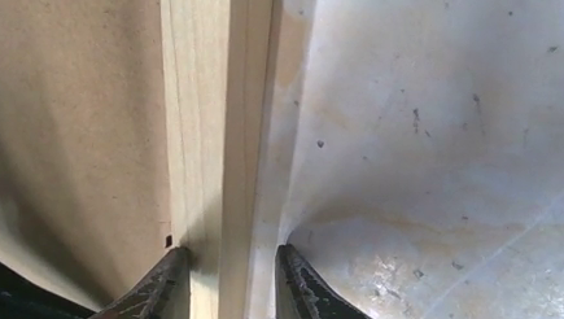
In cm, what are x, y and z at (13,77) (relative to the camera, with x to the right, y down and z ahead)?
(-8.1, -2.5, 16.5)

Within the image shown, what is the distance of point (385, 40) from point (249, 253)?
0.078 meters

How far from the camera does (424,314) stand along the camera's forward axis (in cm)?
13.6

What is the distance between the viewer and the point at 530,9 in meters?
0.087

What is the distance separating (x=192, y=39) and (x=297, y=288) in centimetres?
5.4

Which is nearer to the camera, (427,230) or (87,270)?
(427,230)

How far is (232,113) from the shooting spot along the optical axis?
0.395 feet

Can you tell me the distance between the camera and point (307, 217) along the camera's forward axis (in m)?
0.137

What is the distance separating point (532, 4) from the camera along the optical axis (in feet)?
0.285

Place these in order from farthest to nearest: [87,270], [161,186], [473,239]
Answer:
1. [87,270]
2. [161,186]
3. [473,239]

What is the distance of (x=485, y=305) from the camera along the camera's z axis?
4.91 inches

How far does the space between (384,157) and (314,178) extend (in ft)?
0.063

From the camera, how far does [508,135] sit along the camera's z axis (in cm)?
10.0

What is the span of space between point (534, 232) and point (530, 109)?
0.086 feet

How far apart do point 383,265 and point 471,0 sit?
0.218 feet

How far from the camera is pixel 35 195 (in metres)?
0.197

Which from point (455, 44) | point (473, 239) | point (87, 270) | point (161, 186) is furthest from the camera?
point (87, 270)

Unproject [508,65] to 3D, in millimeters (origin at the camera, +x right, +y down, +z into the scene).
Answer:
(37, -15, 94)

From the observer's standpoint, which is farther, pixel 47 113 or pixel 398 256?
pixel 47 113

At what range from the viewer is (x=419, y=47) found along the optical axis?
3.91 inches

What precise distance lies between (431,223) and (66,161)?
0.376 ft

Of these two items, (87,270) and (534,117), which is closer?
(534,117)

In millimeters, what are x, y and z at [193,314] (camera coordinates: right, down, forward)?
(-27, 48, 171)
